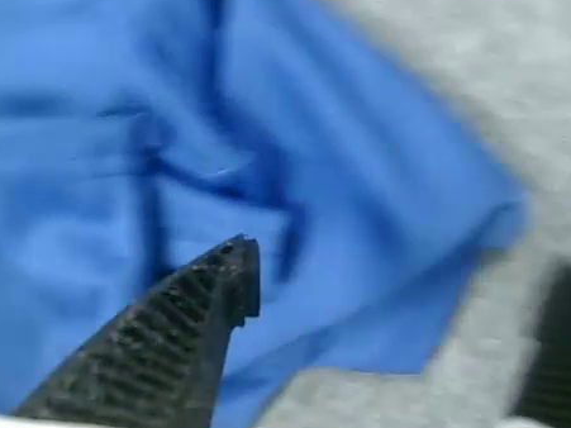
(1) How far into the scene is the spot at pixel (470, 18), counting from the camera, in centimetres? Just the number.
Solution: 18.6
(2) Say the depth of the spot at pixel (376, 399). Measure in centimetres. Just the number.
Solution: 20.3
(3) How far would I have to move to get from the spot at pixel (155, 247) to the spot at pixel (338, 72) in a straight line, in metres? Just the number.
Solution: 0.087
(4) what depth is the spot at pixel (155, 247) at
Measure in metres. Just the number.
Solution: 0.201
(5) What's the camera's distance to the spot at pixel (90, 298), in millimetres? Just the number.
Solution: 202
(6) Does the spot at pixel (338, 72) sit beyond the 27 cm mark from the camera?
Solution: Nope
